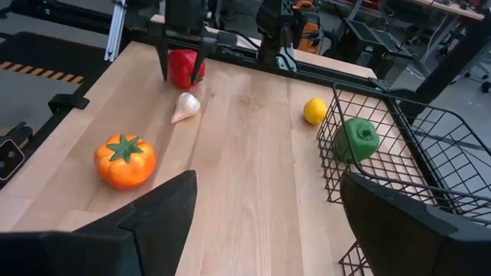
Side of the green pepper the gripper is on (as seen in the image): left
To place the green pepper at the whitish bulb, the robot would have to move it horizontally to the left in the image.
